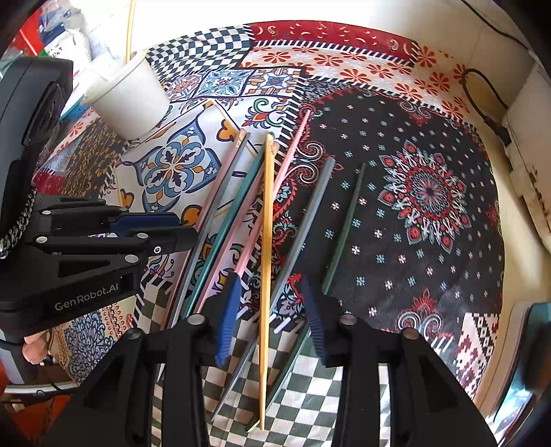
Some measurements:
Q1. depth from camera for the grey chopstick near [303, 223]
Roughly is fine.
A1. 0.15 m.

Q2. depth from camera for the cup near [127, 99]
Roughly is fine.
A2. 0.16 m.

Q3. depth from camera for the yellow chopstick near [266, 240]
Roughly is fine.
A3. 0.14 m.

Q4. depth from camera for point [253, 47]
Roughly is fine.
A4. 0.25 m.

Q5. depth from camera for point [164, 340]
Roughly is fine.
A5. 0.07 m.

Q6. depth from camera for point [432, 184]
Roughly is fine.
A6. 0.15 m.

